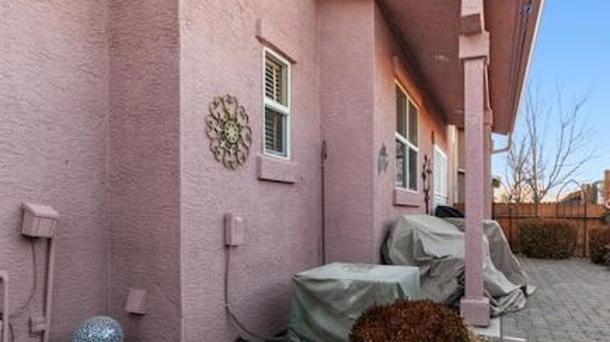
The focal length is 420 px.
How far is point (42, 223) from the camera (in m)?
2.67
